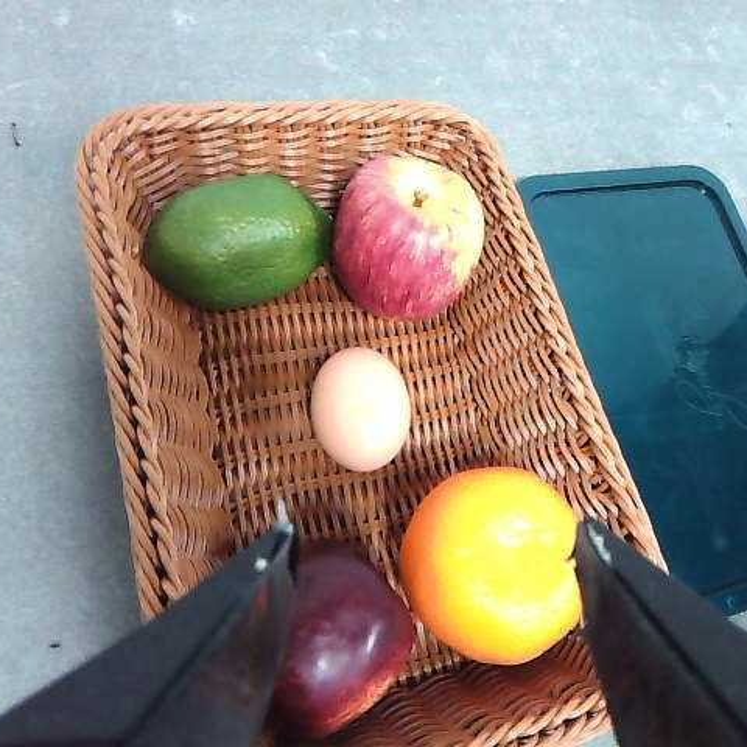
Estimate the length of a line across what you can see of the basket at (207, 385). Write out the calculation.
Real span ≈ 19.8 cm
Opposite edges: (106, 367), (563, 315)
Apparent span = sqrt((563 - 106)^2 + (367 - 315)^2) = 460 px
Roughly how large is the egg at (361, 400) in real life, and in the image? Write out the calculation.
Real span ≈ 5.6 cm
Opposite edges: (361, 347), (361, 470)
Apparent span = 470 - 347 = 123 px
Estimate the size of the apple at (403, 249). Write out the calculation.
Real span ≈ 7.5 cm
Opposite edges: (384, 315), (430, 163)
Apparent span = sqrt((430 - 384)^2 + (315 - 163)^2) = 159 px
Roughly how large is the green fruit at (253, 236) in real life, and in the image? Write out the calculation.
Real span ≈ 8.3 cm
Opposite edges: (147, 264), (328, 218)
Apparent span = sqrt((328 - 147)^2 + (264 - 218)^2) = 187 px
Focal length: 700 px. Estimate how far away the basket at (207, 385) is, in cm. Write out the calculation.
Distance from the camera = focal length * real span / apparent span = 700 * 19.8 / 460 = 30.1 cm
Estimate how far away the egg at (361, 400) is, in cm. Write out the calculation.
Distance from the camera = focal length * real span / apparent span = 700 * 5.6 / 123 = 31.9 cm
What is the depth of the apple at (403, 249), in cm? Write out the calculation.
Distance from the camera = focal length * real span / apparent span = 700 * 7.5 / 159 = 33.0 cm
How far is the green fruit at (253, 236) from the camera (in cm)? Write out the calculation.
Distance from the camera = focal length * real span / apparent span = 700 * 8.3 / 187 = 31.1 cm
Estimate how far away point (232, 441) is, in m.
0.323
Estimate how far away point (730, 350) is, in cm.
43.5
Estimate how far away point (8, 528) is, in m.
0.293
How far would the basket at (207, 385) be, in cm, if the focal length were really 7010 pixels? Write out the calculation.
Distance from the camera = focal length * real span / apparent span = 7010 * 19.8 / 460 = 301.7 cm
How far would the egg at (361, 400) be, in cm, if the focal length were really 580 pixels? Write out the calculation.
Distance from the camera = focal length * real span / apparent span = 580 * 5.6 / 123 = 26.4 cm
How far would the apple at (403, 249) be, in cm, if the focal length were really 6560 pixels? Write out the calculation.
Distance from the camera = focal length * real span / apparent span = 6560 * 7.5 / 159 = 309.4 cm
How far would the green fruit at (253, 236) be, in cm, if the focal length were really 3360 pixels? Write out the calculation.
Distance from the camera = focal length * real span / apparent span = 3360 * 8.3 / 187 = 149.1 cm
